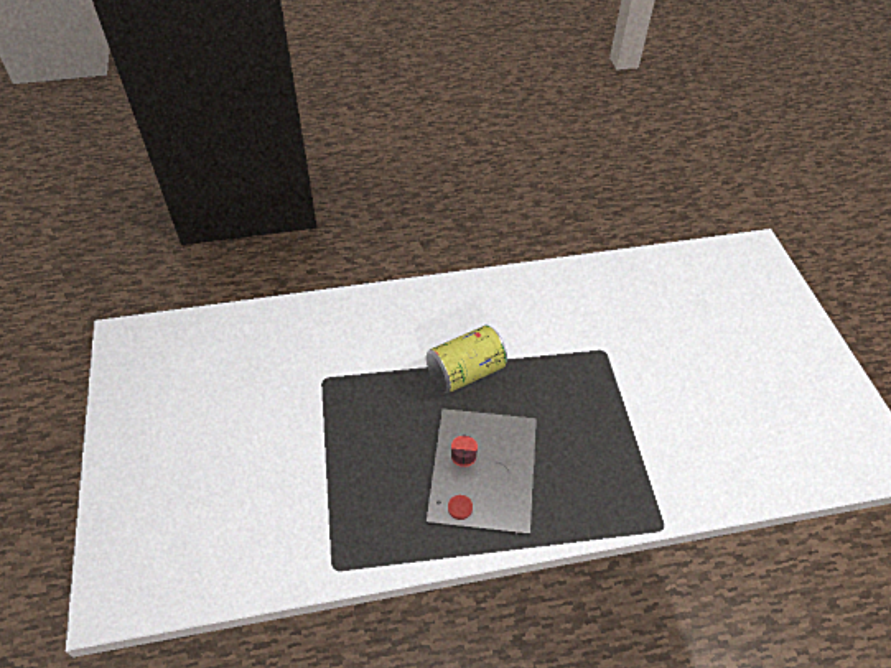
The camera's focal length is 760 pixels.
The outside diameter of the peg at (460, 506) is 36 millimetres.
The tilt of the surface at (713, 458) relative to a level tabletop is 0 deg.
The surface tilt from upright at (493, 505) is 90 deg.
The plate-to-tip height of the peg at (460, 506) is 8 millimetres.
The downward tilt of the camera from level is 50 deg.
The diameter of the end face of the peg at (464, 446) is 38 millimetres.
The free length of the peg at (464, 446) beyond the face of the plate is 26 millimetres.
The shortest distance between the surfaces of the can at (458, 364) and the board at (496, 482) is 26 millimetres.
